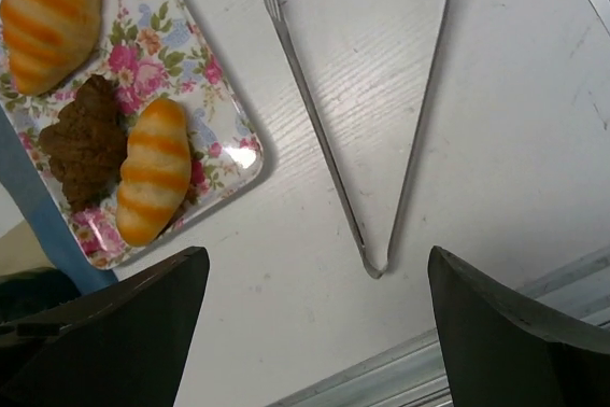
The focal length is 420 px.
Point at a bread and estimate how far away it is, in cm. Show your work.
Location: (156, 168)
Edge pixels: (145, 244), (166, 98)
Size in pixels = sqrt((166 - 145)^2 + (244 - 98)^2) = 148 px
Physical size ≈ 12.7 cm
Distance = focal length * physical size / size in pixels = 420 * 12.7 / 148 = 36.0 cm
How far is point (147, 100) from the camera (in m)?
0.381
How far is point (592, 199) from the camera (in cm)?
31.4
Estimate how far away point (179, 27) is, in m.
0.367
